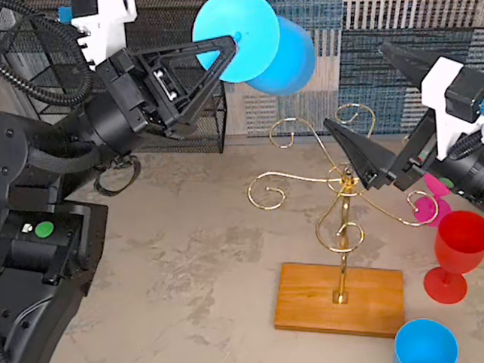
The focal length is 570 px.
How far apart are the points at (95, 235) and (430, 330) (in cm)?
47.1
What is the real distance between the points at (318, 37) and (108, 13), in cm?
65.1
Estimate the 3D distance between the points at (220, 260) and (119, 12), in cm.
62.8
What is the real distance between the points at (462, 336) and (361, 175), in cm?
51.2
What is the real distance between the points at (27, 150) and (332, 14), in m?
0.752
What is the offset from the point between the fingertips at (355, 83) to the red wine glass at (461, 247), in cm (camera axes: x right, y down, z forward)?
18.9, 18.4, 30.9
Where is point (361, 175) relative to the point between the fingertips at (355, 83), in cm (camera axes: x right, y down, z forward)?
0.6, 8.7, -0.1
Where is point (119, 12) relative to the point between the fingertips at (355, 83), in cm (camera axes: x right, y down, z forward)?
-20.3, -4.6, -7.1
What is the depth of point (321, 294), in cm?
97.3
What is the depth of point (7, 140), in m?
0.401
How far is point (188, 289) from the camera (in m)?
1.003
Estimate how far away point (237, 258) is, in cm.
104.3
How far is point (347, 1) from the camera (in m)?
1.027
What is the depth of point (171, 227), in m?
1.100
